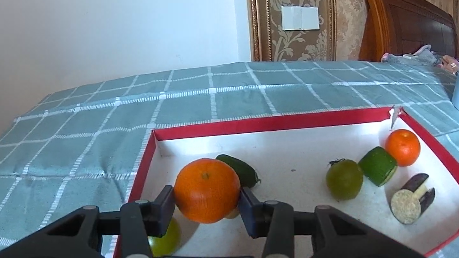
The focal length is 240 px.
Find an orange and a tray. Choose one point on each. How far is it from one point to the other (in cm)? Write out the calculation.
Orange: at (207, 186), depth ~ 12.9 cm
Tray: at (289, 150), depth ~ 24.9 cm
Offset across the image ~ 9.0 cm
Depth offset = 24.9 - 12.9 = 12.0 cm
Total distance = sqrt(offset across the image**2 + depth offset**2) = sqrt(9.0**2 + 12.0**2) = 15.0 cm
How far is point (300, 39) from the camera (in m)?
0.79
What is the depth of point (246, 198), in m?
0.12
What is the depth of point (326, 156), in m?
0.23
